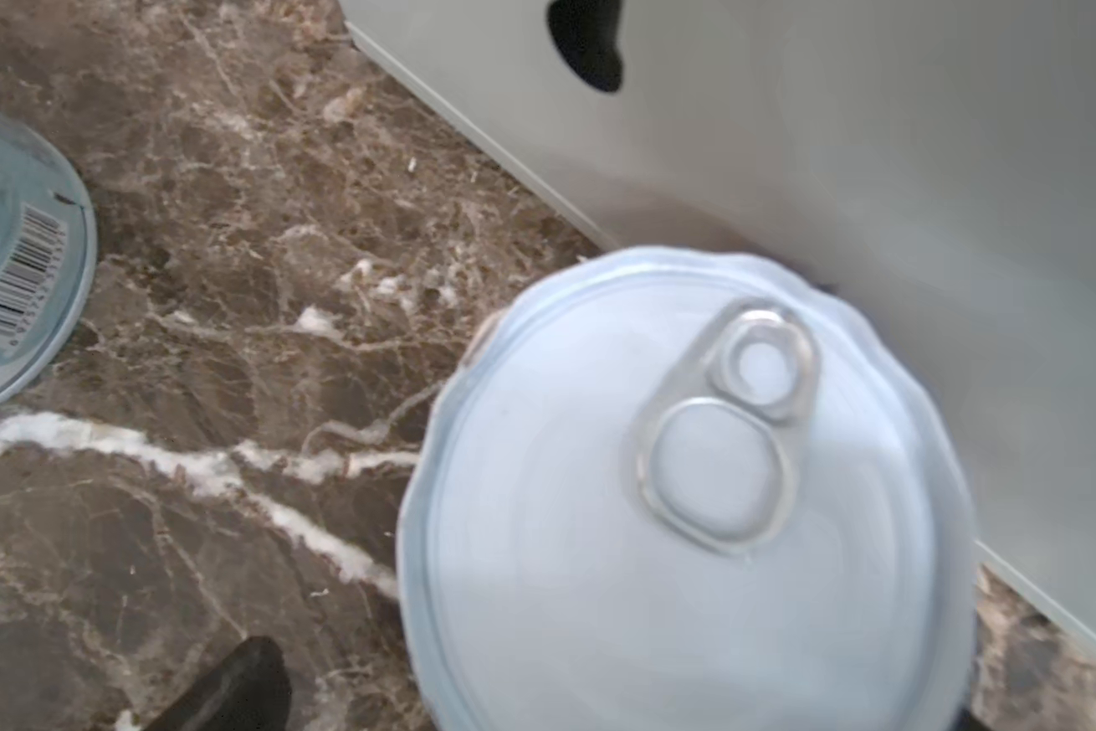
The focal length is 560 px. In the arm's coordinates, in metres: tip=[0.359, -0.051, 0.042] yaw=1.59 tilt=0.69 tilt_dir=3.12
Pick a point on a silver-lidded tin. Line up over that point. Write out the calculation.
Silver-lidded tin: pixel (687, 547)
Spot straight below the gripper: (557, 678)
Error right in the picture ~ 0.015 m
Error up in the picture ~ 0.022 m
Picture right, in the arm's axes = (cos(yaw), sin(yaw)) = (cos(1.59), sin(1.59)) = (-0.019, 1.000)
Picture up, in the arm's axes = (-sin(yaw), cos(yaw)) = (-1.000, -0.019)
Move = error right * picture right + error up * picture up = 0.015 * (-0.019, 1.000) + 0.022 * (-1.000, -0.019) = (-0.022, 0.015) m
New position = tip + move = (0.359, -0.051) + (-0.022, 0.015) = (0.337, -0.036) m
Length of the move = sqrt((-0.022)**2 + 0.015**2) = 0.027 m
Lined up before moving (within 0.02 m)? 0.027 >= 0.02, so no
